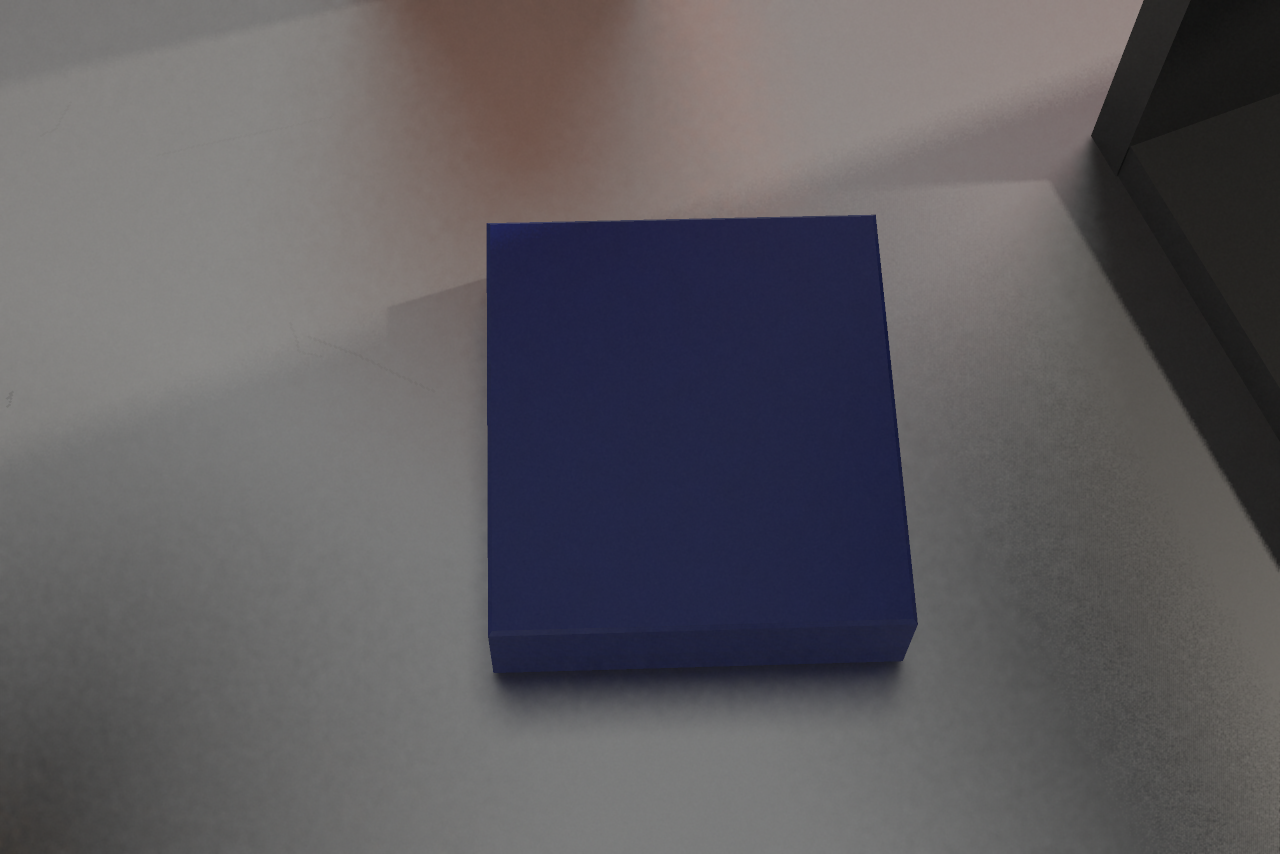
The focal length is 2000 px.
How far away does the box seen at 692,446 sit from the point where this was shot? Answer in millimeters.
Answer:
I'd say 381 mm.
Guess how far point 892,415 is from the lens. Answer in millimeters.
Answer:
The camera is 384 mm from point 892,415.
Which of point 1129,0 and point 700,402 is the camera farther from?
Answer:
Point 1129,0 is the farther one.
